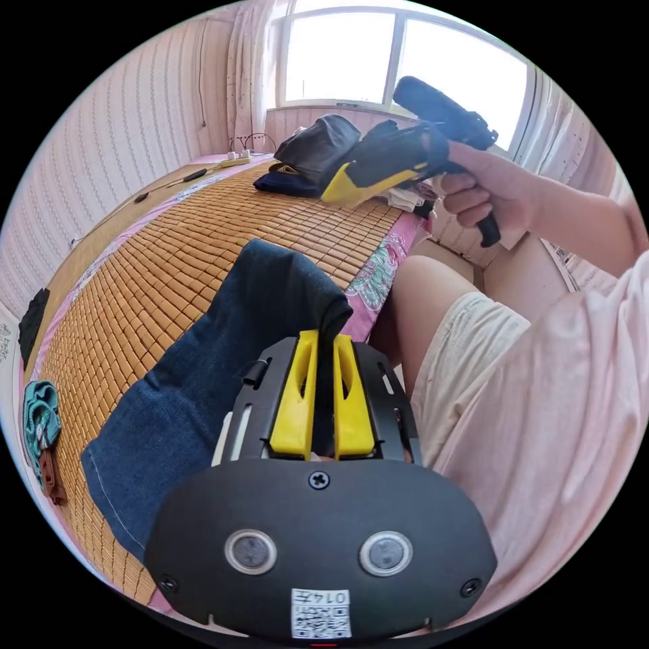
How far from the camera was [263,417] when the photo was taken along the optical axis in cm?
6.8

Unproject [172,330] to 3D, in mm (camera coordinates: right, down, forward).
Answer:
(-289, -1, 286)

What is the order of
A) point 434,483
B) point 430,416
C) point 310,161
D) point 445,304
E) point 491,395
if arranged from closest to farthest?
point 434,483
point 491,395
point 430,416
point 445,304
point 310,161

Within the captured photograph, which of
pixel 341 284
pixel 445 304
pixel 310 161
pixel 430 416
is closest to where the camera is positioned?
pixel 430 416

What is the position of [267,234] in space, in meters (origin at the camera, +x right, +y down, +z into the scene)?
(-0.149, -0.241, 0.426)

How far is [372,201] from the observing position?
0.56 metres

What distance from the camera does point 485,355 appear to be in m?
0.17

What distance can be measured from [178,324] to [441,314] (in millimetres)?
456

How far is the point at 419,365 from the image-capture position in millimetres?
268

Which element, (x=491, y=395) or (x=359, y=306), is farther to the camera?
(x=359, y=306)

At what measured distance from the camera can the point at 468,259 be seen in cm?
133.0

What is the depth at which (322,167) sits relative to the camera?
1.629ft

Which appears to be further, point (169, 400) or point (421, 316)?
point (421, 316)

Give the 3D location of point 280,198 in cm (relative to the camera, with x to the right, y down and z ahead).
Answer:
(-15.8, -44.5, 53.8)

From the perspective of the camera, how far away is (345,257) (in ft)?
1.30

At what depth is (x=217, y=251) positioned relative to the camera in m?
0.39

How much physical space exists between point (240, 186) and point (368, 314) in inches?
29.72

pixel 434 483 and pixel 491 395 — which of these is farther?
pixel 491 395

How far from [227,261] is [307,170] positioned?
1.476 feet

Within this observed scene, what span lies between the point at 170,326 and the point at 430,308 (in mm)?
469

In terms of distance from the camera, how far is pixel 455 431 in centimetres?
15.3

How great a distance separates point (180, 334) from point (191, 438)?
18.7 centimetres

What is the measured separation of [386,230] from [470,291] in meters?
0.30
